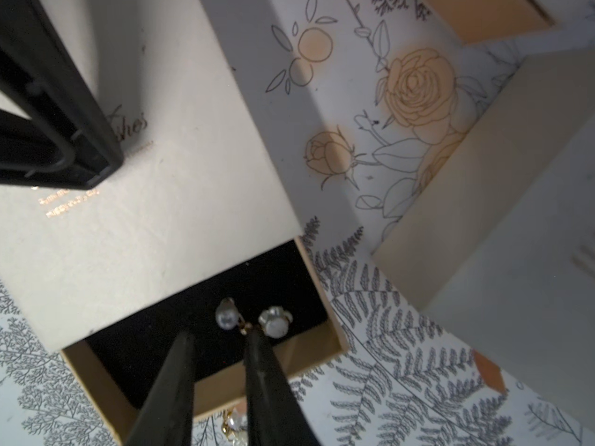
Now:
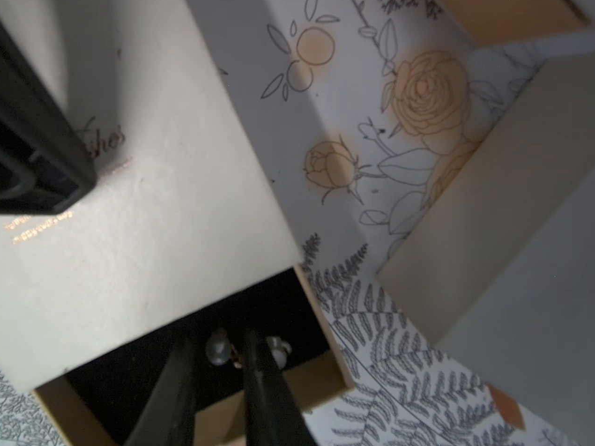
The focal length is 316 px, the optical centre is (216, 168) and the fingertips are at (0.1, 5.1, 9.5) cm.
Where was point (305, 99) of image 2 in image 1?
[306, 93]
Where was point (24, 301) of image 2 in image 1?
[55, 269]
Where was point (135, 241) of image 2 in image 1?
[155, 215]
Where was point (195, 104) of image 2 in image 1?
[209, 94]
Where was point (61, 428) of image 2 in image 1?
[85, 388]
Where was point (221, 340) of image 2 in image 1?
[229, 308]
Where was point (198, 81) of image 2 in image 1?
[212, 74]
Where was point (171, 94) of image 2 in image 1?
[188, 86]
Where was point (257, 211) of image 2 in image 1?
[263, 190]
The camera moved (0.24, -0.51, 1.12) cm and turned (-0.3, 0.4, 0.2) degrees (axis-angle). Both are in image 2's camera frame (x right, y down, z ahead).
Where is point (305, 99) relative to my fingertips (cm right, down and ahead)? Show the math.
Match in image 1: (306, 93)
Lens distortion: small
Without the rotation = (306, 93) rotated by (0.3, -0.4, -0.2) degrees = (303, 91)
Shift in y = 91 - 99 = -8 px, too small to triangulate
Depth by eye ~ 11.0 cm
Right of the camera ~ 3.1 cm
Down from the camera ~ -2.2 cm
From the fingertips = (right, down, depth) - fingertips = (3.1, -2.2, 11.0) - (0.1, 5.1, 9.5) = (3.0, -7.3, 1.5) cm
Between the fingers? no
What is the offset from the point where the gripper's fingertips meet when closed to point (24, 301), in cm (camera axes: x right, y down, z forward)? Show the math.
Match in image 1: (55, 269)
Lens distortion: small
Without the rotation = (55, 269) rotated by (0.3, -0.4, -0.2) degrees = (53, 268)
Shift in y = 268 - 301 = -33 px
Pixels from centre = 268 - 168 = 100 px
Depth = (focal length * move down - pixels from centre * move ahead) / shift = (316 * (-0.51) - 100 * 1.12) / (-33) = (-161.16 - 112) / (-33) = -273.16 / (-33) = 8.3 cm
Right of the camera ~ -5.1 cm
Down from the camera ~ 3.3 cm
From the fingertips = (right, down, depth) - fingertips = (-5.1, 3.3, 8.3) - (0.1, 5.1, 9.5) = (-5.2, -1.8, -1.2) cm
Between the fingers? no
